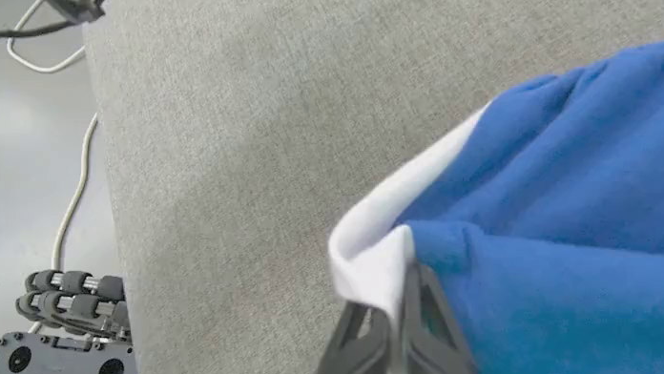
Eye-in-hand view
- The spot at pixel column 564, row 44 is it farther from camera than the spot at pixel column 323, row 114?
(A) Yes
(B) No
- B
- How much is the distance from the spot at pixel column 634, row 273 to the spot at pixel column 323, row 114?
(A) 0.09 meters
(B) 0.14 meters
- B
- Can you tell how far the spot at pixel column 638, row 93 is from the camera?
(A) 0.12 meters
(B) 0.06 meters
- A
- Distance to the spot at pixel column 200, row 363 exceeds distance to the spot at pixel column 634, row 273 by how much?
(A) 0.18 meters
(B) 0.09 meters
- B
